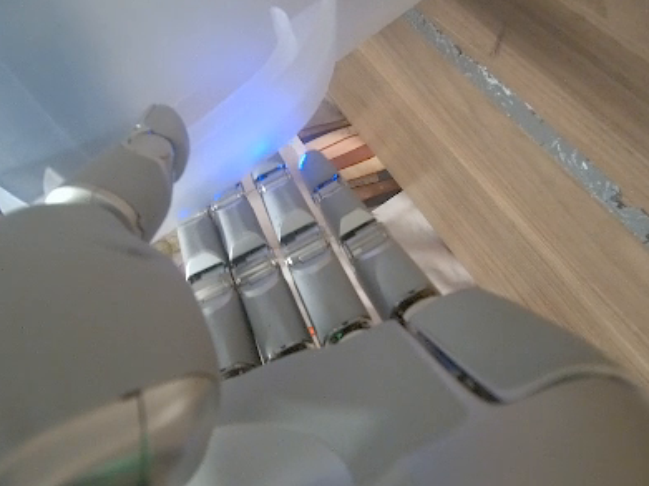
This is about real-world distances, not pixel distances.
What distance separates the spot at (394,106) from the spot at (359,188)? ~152 mm
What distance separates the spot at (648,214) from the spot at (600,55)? ~85 mm
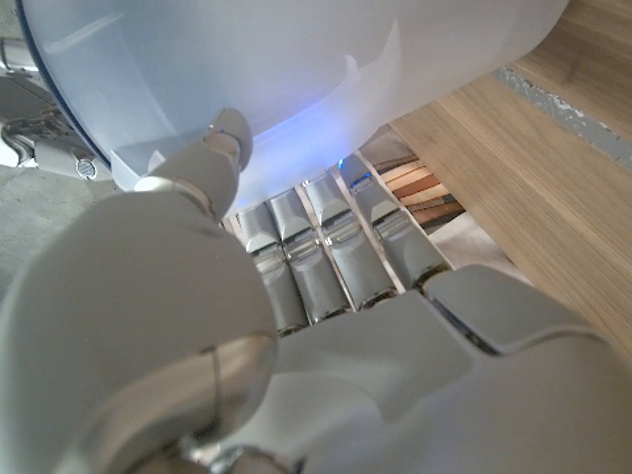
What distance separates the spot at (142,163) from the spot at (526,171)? ~348 mm
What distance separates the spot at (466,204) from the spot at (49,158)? ~517 mm
